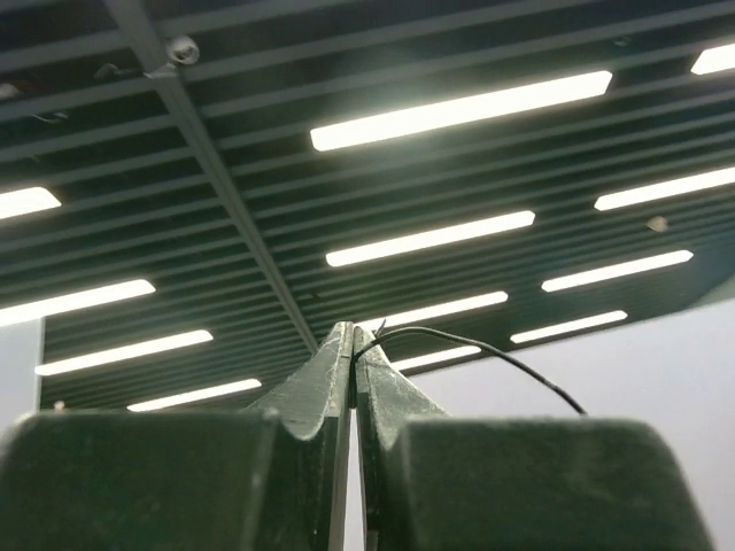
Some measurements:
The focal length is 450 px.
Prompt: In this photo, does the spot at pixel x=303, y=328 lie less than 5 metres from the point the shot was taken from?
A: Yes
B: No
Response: A

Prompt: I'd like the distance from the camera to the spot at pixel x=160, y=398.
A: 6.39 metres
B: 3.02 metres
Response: B

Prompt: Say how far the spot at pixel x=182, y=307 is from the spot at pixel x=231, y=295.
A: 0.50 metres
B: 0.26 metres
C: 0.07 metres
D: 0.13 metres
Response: B

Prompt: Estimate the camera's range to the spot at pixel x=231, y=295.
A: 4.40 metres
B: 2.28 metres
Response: B

